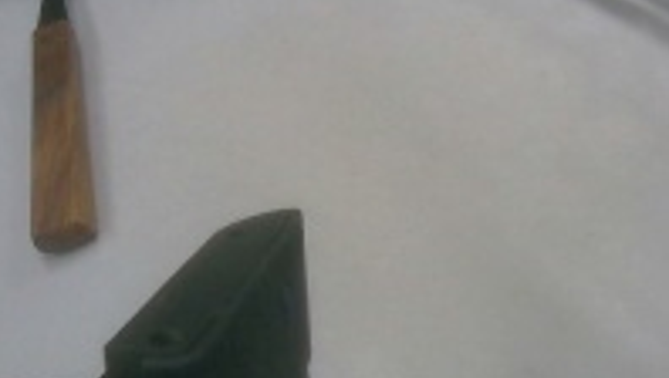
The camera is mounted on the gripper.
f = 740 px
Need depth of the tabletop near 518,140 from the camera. 20.3 centimeters.
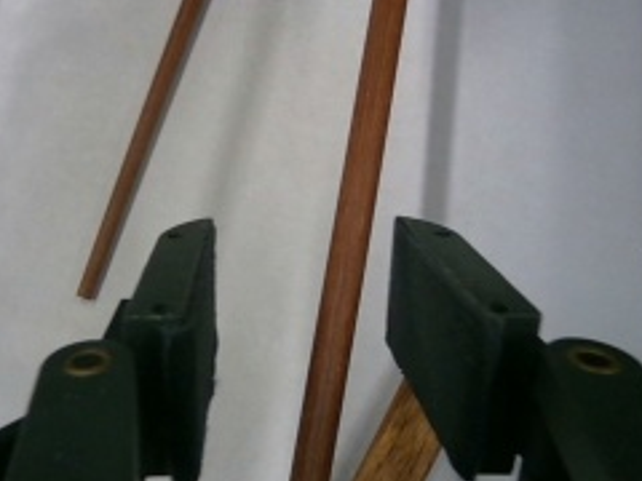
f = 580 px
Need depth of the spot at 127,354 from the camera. 6.7 centimeters.
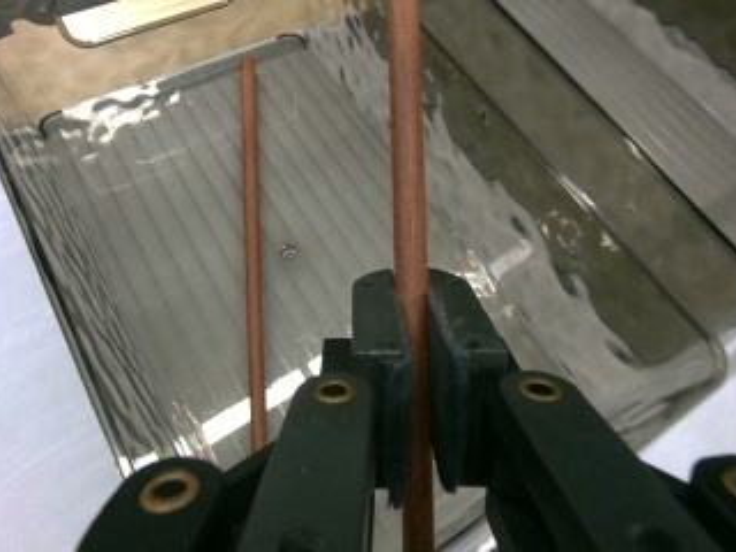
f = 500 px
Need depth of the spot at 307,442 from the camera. 6.2 centimeters.
